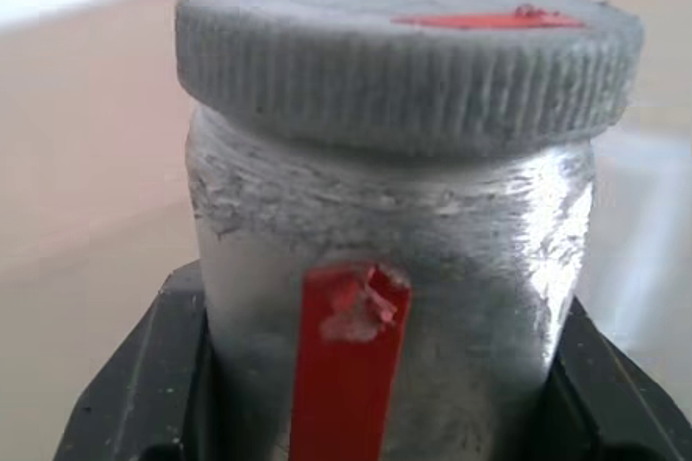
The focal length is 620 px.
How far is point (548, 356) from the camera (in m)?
0.066
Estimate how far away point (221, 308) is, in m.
0.066
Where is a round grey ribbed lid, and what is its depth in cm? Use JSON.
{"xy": [389, 60], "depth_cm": 5.2}
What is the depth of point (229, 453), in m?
0.073
